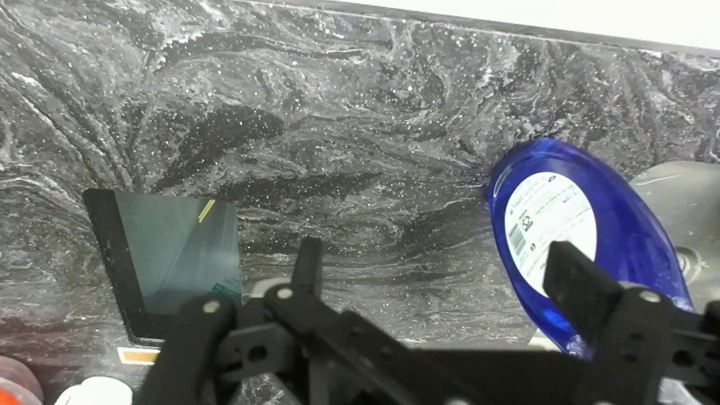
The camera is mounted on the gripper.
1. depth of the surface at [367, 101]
13.4 in
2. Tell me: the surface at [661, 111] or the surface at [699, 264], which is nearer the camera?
the surface at [661, 111]
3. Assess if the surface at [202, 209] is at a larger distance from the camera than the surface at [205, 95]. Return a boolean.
true
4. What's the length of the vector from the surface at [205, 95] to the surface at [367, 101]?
5.2 in
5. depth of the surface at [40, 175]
15.3 in
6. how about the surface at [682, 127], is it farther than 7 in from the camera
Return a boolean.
true
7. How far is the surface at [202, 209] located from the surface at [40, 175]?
5.9 in
